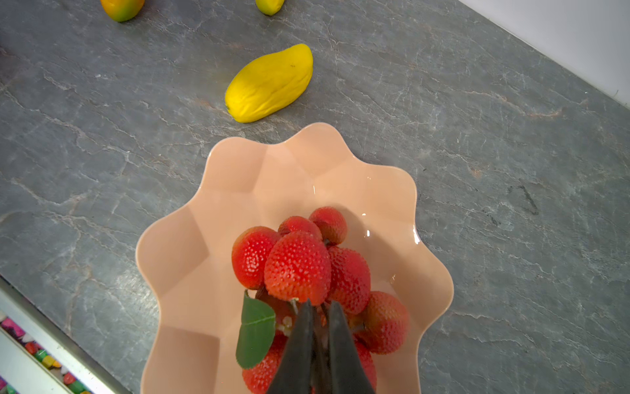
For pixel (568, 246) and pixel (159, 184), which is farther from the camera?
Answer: pixel (568, 246)
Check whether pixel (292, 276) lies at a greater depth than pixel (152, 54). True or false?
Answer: false
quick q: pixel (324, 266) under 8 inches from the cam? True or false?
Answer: true
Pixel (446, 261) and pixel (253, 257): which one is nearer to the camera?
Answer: pixel (253, 257)
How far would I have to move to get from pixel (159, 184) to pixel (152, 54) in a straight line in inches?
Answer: roughly 7.0 inches
